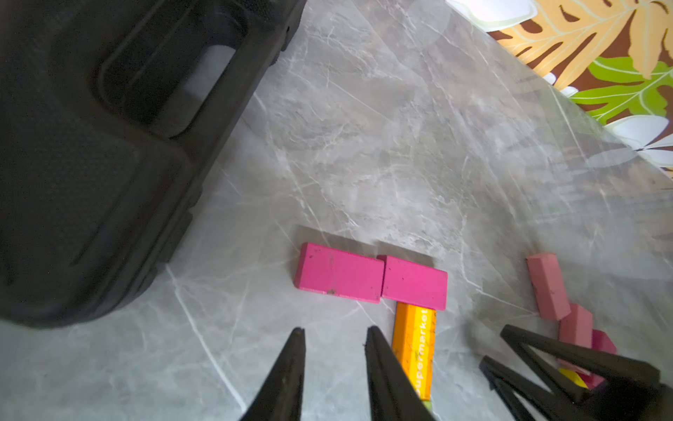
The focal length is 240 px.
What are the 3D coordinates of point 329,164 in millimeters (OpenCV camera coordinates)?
(-4, -32, 186)

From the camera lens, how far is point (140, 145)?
8.6cm

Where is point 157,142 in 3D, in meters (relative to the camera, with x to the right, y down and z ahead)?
(-0.068, -0.023, 0.090)

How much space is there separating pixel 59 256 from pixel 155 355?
82 mm

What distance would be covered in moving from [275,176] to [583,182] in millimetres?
428

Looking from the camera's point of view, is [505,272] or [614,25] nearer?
[505,272]

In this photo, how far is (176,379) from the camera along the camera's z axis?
129mm

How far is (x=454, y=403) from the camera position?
0.19 meters

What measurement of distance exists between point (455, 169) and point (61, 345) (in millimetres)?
300

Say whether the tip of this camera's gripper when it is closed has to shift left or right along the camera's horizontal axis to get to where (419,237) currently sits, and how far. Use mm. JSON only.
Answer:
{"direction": "right", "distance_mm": 74}

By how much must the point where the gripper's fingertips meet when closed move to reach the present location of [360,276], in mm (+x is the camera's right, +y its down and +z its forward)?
(18, -6, 69)

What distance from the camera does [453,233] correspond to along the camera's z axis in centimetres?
22.4

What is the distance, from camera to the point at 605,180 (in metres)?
0.36

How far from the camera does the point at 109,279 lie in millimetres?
81

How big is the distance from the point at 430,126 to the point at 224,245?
0.21 metres

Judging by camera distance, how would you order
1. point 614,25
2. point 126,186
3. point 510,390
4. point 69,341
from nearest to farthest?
point 126,186, point 69,341, point 510,390, point 614,25

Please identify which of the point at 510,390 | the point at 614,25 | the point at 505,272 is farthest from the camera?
the point at 614,25

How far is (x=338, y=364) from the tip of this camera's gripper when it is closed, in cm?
8.5

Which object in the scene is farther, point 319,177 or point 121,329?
point 319,177

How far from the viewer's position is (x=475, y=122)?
26.4 cm

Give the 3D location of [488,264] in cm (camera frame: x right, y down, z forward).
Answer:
(15.3, 5.2, 23.4)

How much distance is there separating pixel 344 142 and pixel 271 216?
8.2 centimetres

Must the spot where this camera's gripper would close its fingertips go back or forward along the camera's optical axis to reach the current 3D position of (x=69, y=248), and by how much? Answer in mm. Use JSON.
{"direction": "back", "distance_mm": 21}

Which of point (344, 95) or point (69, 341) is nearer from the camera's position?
point (69, 341)

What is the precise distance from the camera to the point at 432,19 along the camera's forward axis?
0.27 metres

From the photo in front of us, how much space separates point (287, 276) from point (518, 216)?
0.26 meters

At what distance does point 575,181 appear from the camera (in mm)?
325
